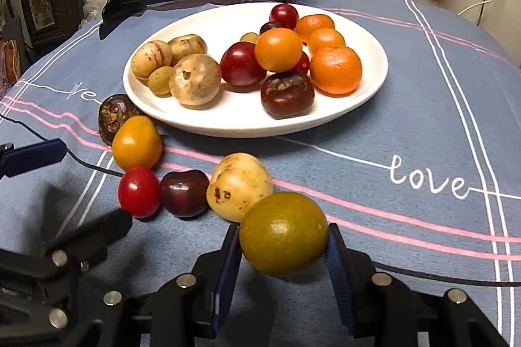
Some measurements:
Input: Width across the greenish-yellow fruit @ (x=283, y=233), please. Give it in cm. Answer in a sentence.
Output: To grasp the greenish-yellow fruit @ (x=283, y=233), the gripper must open about 3.8 cm.
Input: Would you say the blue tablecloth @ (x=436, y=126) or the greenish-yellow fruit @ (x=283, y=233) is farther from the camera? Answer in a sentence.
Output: Of the blue tablecloth @ (x=436, y=126) and the greenish-yellow fruit @ (x=283, y=233), the one sitting further away is the blue tablecloth.
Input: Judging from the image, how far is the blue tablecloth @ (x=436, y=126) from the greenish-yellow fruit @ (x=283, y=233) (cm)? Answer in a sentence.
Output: Taking depth into account, the blue tablecloth @ (x=436, y=126) and the greenish-yellow fruit @ (x=283, y=233) are 17.6 cm apart.
